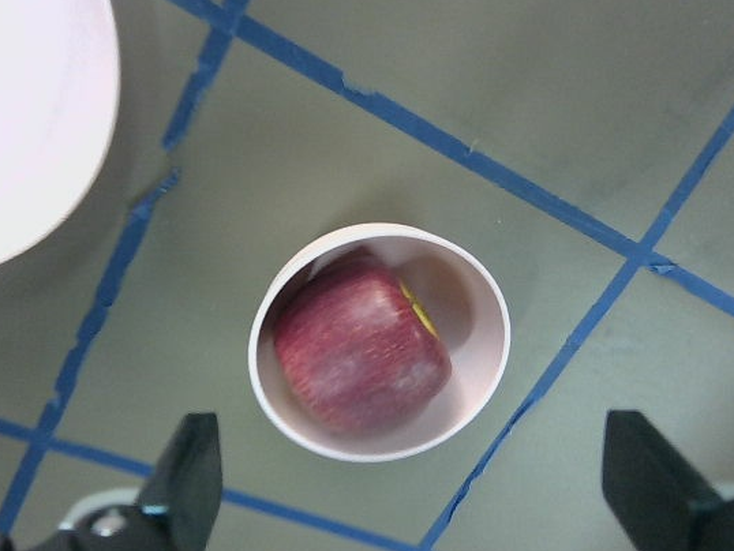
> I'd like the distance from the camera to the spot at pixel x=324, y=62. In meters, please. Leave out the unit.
0.284
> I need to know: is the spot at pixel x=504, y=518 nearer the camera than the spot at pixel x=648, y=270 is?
no
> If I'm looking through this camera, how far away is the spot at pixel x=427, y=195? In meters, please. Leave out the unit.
0.317
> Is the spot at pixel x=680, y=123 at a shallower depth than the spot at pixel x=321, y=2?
no
